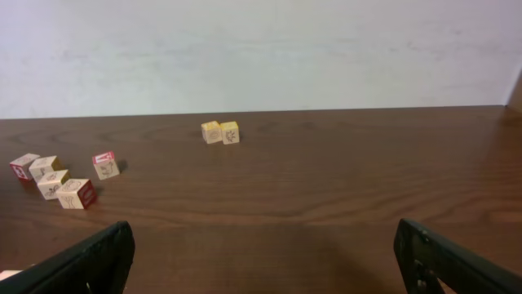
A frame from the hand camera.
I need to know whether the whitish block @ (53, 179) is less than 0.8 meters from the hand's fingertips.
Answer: yes
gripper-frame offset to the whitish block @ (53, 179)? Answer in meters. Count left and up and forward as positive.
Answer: [0.286, -0.122, 0.238]
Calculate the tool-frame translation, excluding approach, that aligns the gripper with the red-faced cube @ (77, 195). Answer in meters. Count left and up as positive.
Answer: [0.237, -0.128]
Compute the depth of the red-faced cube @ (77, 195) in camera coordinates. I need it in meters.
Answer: 0.340
